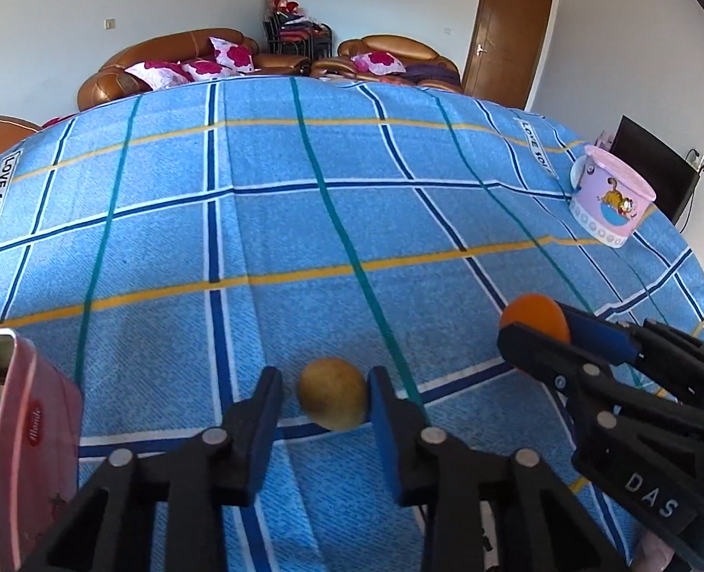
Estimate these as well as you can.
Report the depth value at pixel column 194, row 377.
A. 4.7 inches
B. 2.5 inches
A
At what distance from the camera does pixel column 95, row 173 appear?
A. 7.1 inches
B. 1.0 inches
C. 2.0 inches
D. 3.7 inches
A
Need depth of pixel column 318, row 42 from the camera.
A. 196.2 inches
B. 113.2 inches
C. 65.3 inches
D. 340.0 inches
B
